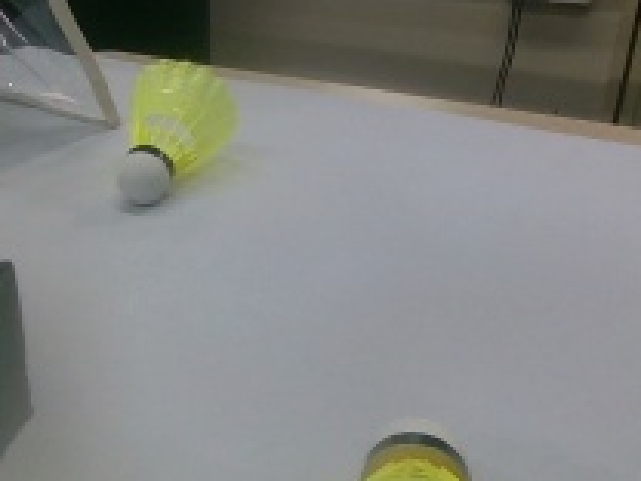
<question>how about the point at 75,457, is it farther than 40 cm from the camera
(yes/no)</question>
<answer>No</answer>
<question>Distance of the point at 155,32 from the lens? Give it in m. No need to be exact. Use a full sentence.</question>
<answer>The point at 155,32 sits 1.35 m from the camera.</answer>
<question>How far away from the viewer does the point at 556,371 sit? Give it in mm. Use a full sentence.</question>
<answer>Measured from the camera, the point at 556,371 is 227 mm away.</answer>
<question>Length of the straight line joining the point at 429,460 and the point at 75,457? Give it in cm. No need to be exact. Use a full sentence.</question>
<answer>The distance from the point at 429,460 to the point at 75,457 is 10 cm.</answer>
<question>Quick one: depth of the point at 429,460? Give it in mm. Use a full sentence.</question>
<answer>The range from the camera to the point at 429,460 is 156 mm.</answer>
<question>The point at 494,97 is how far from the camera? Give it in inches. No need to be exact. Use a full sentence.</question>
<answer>The point at 494,97 lies at roughly 62 in from the camera.</answer>
